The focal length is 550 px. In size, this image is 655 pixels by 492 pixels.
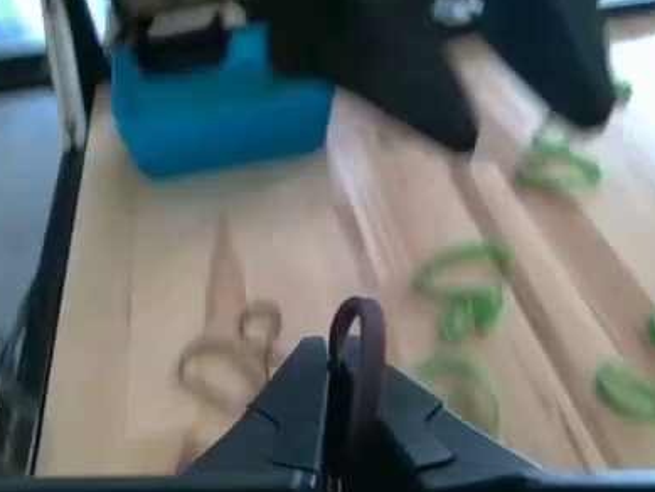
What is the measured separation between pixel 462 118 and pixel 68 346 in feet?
1.070

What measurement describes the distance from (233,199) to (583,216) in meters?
0.277

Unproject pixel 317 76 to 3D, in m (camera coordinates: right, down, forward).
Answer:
(-0.003, -0.050, 0.164)

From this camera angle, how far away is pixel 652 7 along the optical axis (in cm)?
68.1

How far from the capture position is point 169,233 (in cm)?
42.8

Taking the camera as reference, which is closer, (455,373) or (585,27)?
(585,27)

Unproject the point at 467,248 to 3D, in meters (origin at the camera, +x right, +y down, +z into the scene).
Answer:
(0.102, 0.002, 0.414)

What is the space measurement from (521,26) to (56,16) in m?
0.496

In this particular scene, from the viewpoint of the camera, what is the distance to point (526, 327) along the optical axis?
1.200ft

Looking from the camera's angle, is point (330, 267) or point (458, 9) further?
point (458, 9)

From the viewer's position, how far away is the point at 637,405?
0.327 metres

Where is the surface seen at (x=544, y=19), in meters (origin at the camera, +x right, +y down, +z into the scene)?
(0.051, -0.053, 0.134)

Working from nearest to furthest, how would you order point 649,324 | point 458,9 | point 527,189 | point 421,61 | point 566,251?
point 421,61 → point 649,324 → point 566,251 → point 527,189 → point 458,9

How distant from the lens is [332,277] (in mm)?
396

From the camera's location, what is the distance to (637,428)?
31.7cm

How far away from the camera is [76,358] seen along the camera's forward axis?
34.7 cm

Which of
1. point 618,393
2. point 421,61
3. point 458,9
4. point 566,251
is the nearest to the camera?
point 421,61

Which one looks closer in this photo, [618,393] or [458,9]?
[618,393]

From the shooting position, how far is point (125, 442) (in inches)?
12.11

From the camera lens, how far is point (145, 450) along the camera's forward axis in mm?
305

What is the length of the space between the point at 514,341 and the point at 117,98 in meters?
0.359

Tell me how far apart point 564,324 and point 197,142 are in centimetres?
30.9

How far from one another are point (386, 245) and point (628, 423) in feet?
0.624
